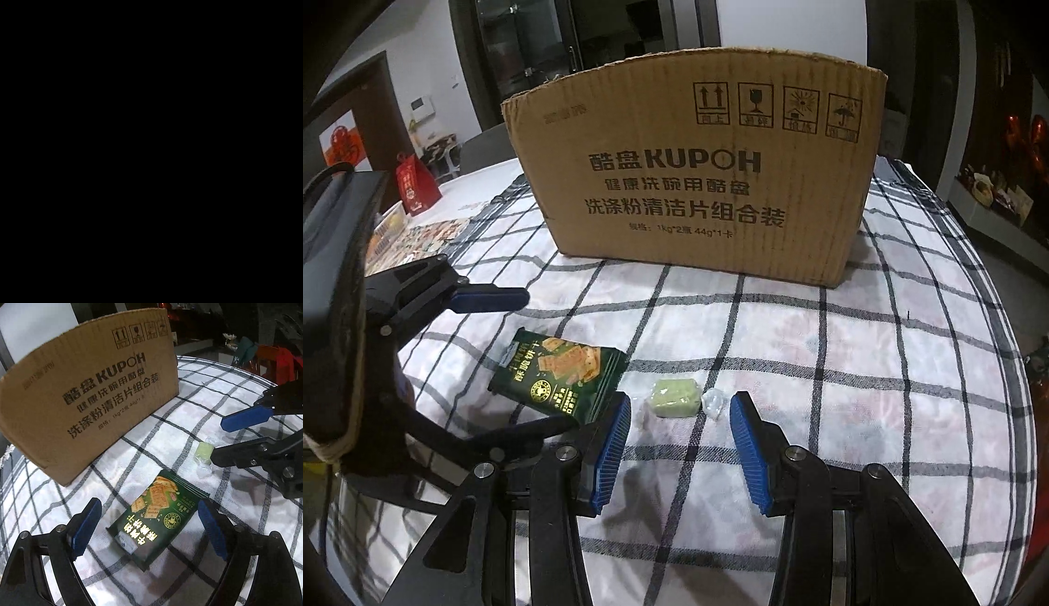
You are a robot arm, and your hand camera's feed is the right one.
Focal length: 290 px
The depth of the checked tablecloth seen at 862,373 is 14.4 centimetres.
The depth of pixel 837,159 is 11.2 centimetres.
The depth of the open-topped cardboard box seen at 700,186 is 15.2 centimetres.
The depth of the dark green cracker packet seen at 557,373 is 15.6 centimetres.
